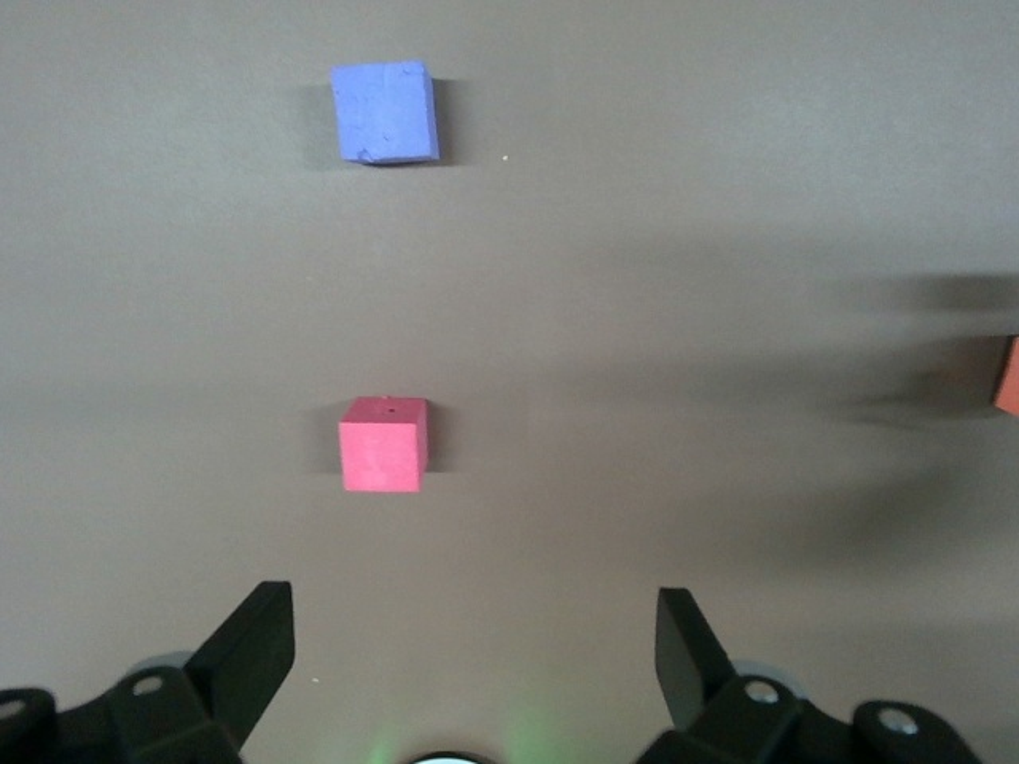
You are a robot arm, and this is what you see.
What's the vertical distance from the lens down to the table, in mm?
503 millimeters

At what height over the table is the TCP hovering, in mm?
366 millimeters

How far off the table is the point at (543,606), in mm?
0 millimeters

